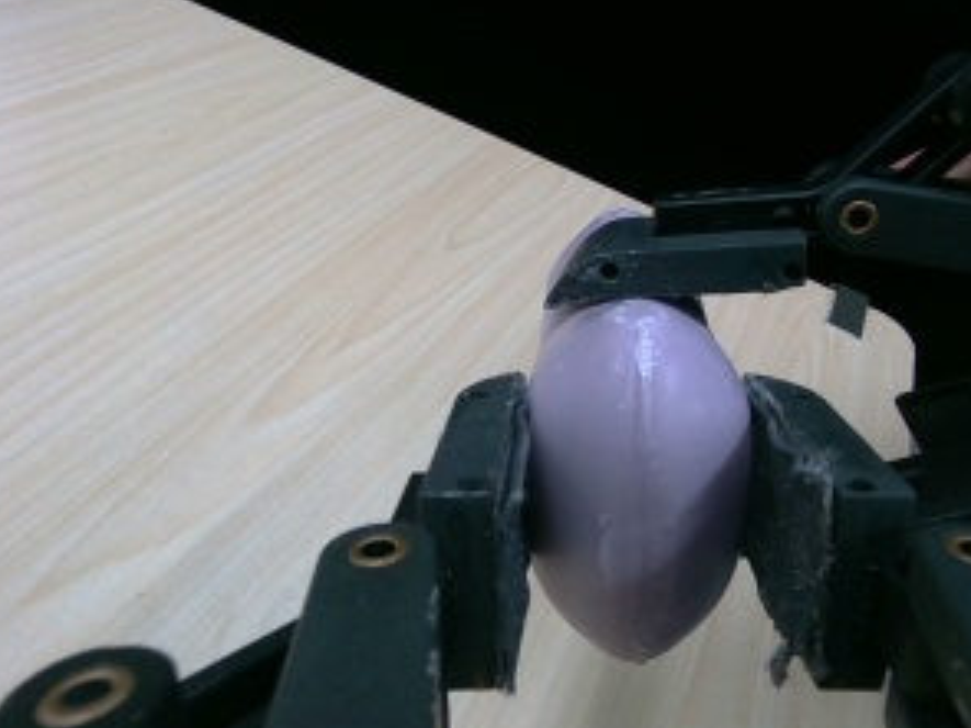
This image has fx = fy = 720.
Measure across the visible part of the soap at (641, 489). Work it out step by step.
True size ≈ 4.6 cm
Edges: (637, 300), (645, 659)
Size in the image = sqrt((645 - 637)^2 + (659 - 300)^2) = 359 px
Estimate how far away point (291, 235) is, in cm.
35.1
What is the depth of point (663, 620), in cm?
8.7
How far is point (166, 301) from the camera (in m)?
0.30
